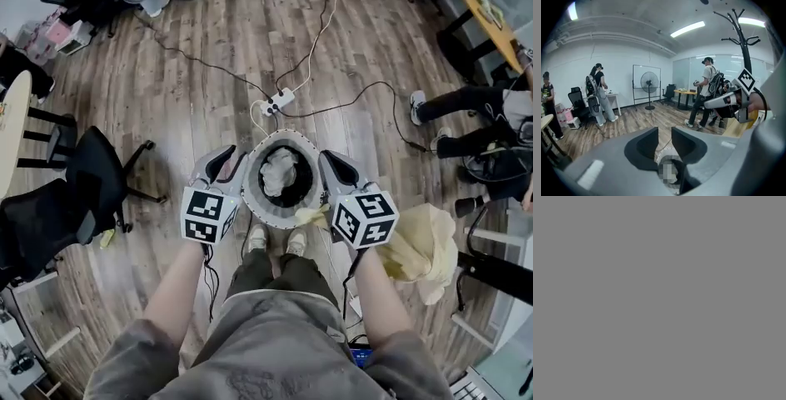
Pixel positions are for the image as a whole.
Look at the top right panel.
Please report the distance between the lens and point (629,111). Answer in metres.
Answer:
1.901 metres
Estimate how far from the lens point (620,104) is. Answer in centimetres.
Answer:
197.9 centimetres
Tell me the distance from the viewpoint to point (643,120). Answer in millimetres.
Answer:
1465 millimetres
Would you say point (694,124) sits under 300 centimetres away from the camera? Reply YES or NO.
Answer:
YES
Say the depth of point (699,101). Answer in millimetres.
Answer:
1050 millimetres
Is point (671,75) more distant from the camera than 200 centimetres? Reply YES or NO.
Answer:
YES
